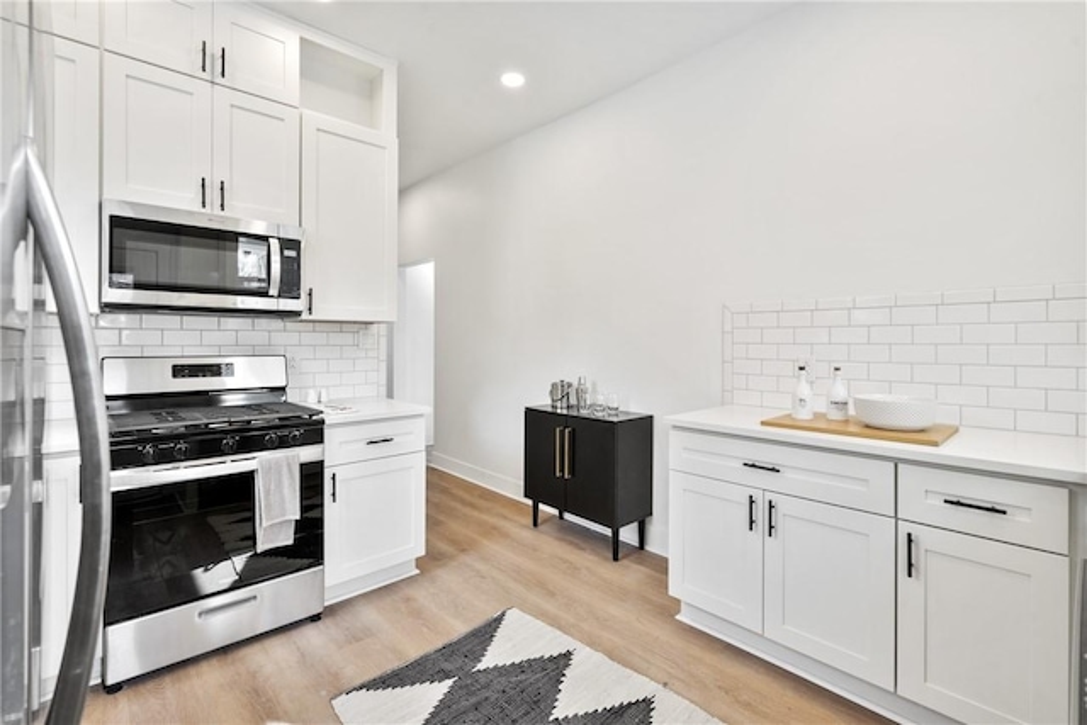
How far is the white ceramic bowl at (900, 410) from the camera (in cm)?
191.0
